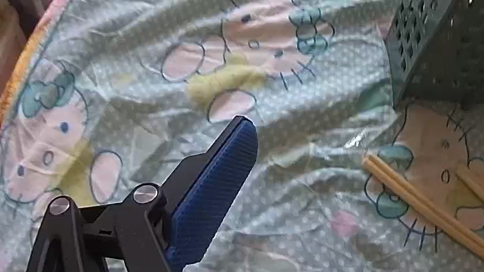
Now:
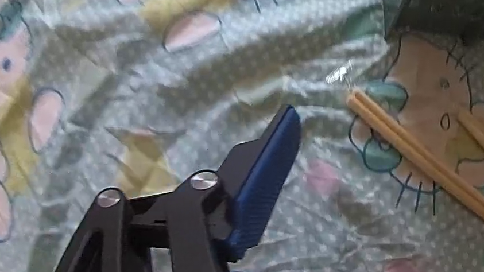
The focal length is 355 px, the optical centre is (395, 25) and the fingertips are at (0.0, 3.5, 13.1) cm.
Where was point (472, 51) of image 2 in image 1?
[470, 114]
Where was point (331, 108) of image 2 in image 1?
[349, 168]
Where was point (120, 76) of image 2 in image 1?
[172, 143]
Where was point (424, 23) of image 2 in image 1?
[426, 93]
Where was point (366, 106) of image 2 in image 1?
[378, 166]
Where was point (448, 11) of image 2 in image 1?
[447, 83]
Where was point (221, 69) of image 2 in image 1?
[258, 139]
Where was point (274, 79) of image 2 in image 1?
[302, 146]
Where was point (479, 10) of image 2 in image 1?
[473, 80]
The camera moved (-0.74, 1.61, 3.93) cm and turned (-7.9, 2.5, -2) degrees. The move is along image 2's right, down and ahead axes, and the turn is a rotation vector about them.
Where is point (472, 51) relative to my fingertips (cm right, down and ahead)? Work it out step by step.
Same point in image 1: (470, 114)
Lens distortion: too large to triangulate
Estimated depth ≈ 23.3 cm
Right of the camera = (x - centre x) * depth / focal length = (472 - 395) * 23.3 / 355 = 5.1 cm
Down from the camera = (y - centre y) * depth / focal length = (51 - 25) * 23.3 / 355 = 1.7 cm
From the fingertips = (right, down, depth) - fingertips = (5.1, 1.7, 23.3) - (0.0, 3.5, 13.1) = (5.1, -1.8, 10.2) cm
Between the fingers? no
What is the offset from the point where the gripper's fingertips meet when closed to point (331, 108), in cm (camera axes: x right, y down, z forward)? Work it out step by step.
Same point in image 1: (349, 168)
Lens distortion: small
With the camera's turn undone = (349, 168) rotated by (7.9, -2.5, 2) degrees = (332, 113)
Parallax in y = 113 - 108 = 5 px, too small to triangulate
Estimated depth ≈ 17.1 cm
Right of the camera ≈ -3.2 cm
Down from the camera ≈ 4.1 cm
From the fingertips = (right, down, depth) - fingertips = (-3.2, 4.1, 17.1) - (0.0, 3.5, 13.1) = (-3.2, 0.6, 4.0) cm
Between the fingers? no
